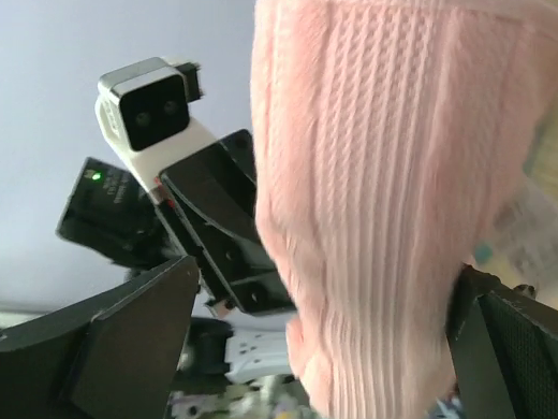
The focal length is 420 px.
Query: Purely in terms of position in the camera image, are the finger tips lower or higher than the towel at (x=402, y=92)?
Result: Lower
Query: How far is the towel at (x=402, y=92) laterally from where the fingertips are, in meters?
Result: Right by 0.024 m
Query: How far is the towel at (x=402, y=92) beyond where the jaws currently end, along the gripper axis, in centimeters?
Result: Approximately 1.4 cm
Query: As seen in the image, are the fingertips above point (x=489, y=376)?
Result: Yes
